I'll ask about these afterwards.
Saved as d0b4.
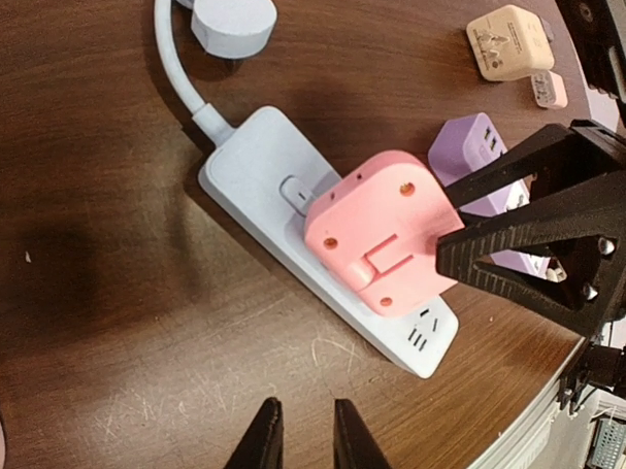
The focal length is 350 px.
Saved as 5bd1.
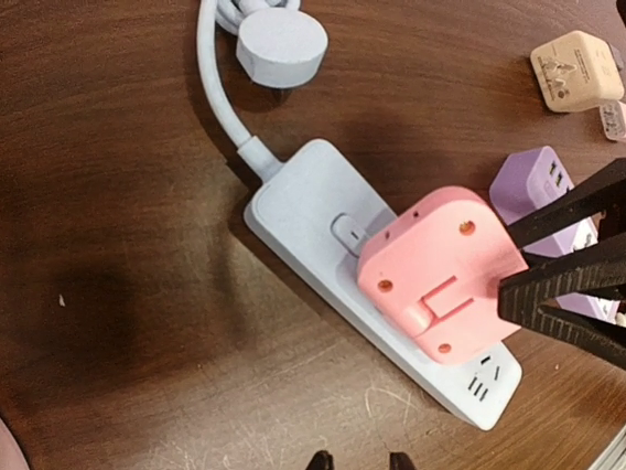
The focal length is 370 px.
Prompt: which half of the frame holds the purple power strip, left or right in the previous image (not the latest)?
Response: right

